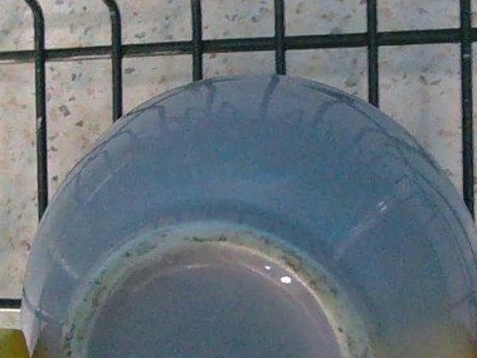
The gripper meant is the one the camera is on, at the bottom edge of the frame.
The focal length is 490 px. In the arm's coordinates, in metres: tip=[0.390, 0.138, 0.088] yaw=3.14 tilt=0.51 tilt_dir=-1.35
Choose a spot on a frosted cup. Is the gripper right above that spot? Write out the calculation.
Frosted cup: at (256, 291)
Going straight down, the gripper lands at: (255, 354)
Error right in the image ≈ 0.003 m
Error up in the image ≈ 0.016 m
Image right, in the arm's axes = (cos(yaw), sin(yaw)) = (cos(3.14), sin(3.14)) = (-1.000, 0.002)
Image up, in the arm's axes = (-sin(yaw), cos(yaw)) = (-0.002, -1.000)
Move = error right * image right + error up * image up = 0.003 * (-1.000, 0.002) + 0.016 * (-0.002, -1.000) = (-0.003, -0.016) m
New position = tip + move = (0.390, 0.138) + (-0.003, -0.016) = (0.387, 0.122) m
Length of the move = sqrt((-0.003)^2 + (-0.016)^2) = 0.016 m
Lined up (within 0.02 m)? 0.016 < 0.02, so yes
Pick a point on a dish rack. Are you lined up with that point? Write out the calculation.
Dish rack: at (468, 40)
Going straight down, the gripper lands at: (255, 354)
Error right in the image ≈ 0.058 m
Error up in the image ≈ 0.074 m
Image right, in the arm's axes = (cos(yaw), sin(yaw)) = (cos(3.14), sin(3.14)) = (-1.000, 0.002)
Image up, in the arm's axes = (-sin(yaw), cos(yaw)) = (-0.002, -1.000)
Move = error right * image right + error up * image up = 0.058 * (-1.000, 0.002) + 0.074 * (-0.002, -1.000) = (-0.058, -0.074) m
New position = tip + move = (0.390, 0.138) + (-0.058, -0.074) = (0.332, 0.064) m
Length of the move = sqrt((-0.058)^2 + (-0.074)^2) = 0.094 m
Lined up (within 0.02 m)? 0.094 >= 0.02, so no
